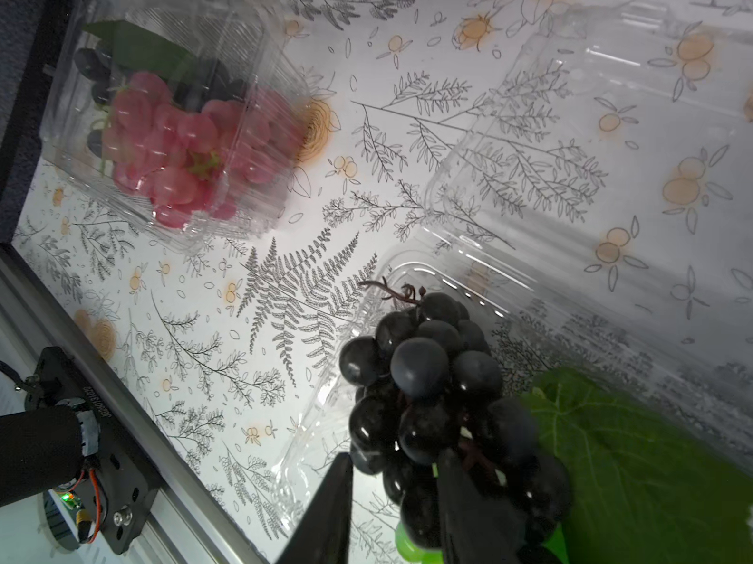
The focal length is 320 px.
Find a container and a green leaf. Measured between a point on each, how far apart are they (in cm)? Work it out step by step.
Container: pixel (172, 127), depth ≈ 17.1 cm
Green leaf: pixel (140, 50), depth ≈ 19.8 cm
Offset across the image ≈ 6.9 cm
Depth offset = 19.8 - 17.1 = 2.7 cm
Distance = sqrt(offset across the image^2 + depth offset^2) = sqrt(6.9^2 + 2.7^2) = 7.4 cm
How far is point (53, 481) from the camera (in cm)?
25.5
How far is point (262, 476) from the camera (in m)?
0.214
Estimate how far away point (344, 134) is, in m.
0.210
